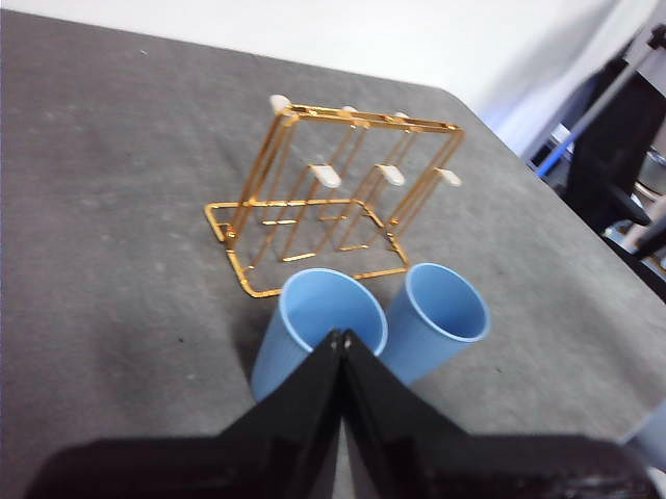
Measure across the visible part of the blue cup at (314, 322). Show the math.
Physical span ≈ 9.1 cm
Opposite edges: (262, 342), (375, 299)
Apparent span = sqrt((375 - 262)^2 + (342 - 299)^2) = 121 px
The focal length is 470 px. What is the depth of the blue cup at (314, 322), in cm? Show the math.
Depth = focal length * physical span / apparent span = 470 * 9.1 / 121 = 35.3 cm
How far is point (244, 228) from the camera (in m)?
0.511
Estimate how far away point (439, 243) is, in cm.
66.1
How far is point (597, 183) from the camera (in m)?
1.421
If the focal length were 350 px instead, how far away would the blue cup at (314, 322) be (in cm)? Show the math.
Depth = focal length * physical span / apparent span = 350 * 9.1 / 121 = 26.3 cm
